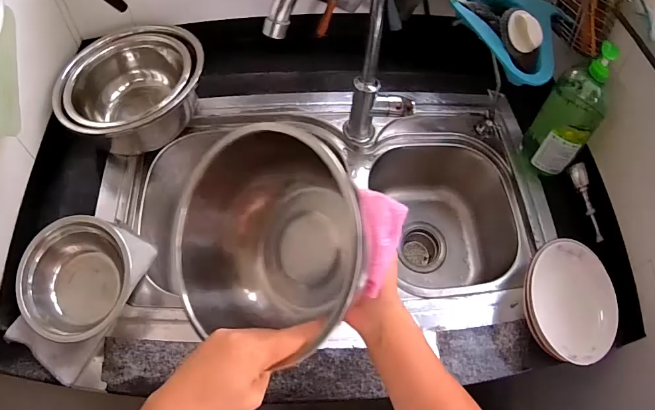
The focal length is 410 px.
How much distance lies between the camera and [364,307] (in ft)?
1.226

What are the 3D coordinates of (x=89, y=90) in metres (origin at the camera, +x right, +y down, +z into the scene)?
(-0.422, -0.211, 0.625)

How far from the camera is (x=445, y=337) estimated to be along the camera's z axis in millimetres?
560

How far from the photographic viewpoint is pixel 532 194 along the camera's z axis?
69.2 cm

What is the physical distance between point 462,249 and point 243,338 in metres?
0.633

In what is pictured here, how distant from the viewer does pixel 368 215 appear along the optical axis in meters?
0.350

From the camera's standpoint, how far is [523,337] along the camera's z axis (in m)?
0.571

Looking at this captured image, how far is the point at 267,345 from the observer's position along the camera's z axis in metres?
0.295

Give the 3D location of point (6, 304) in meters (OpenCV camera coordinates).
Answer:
(-0.473, 0.157, 0.459)

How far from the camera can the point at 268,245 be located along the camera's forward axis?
436 mm

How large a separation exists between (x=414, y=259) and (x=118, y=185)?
61.7 centimetres

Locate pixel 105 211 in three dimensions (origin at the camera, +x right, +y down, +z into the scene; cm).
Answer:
(-36.4, 1.2, 60.2)

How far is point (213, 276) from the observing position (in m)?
0.407

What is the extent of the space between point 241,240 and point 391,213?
0.163 meters

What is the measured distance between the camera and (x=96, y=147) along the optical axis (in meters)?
0.727
